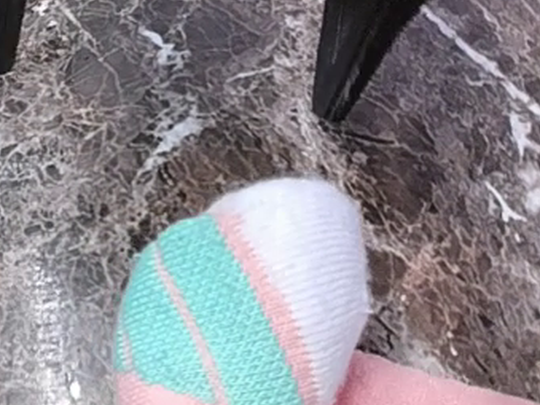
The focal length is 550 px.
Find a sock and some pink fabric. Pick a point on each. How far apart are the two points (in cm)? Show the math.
Sock: at (246, 306), depth ~ 9.3 cm
Pink fabric: at (387, 402), depth ~ 10.6 cm
Gap across the image ~ 4.1 cm
Depth gap = 10.6 - 9.3 = 1.3 cm
Straight-line distance = sqrt(gap across the image**2 + depth gap**2) = sqrt(4.1**2 + 1.3**2) = 4.3 cm
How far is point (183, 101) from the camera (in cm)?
19.4
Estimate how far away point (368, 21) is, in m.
0.131
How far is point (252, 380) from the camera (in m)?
0.090
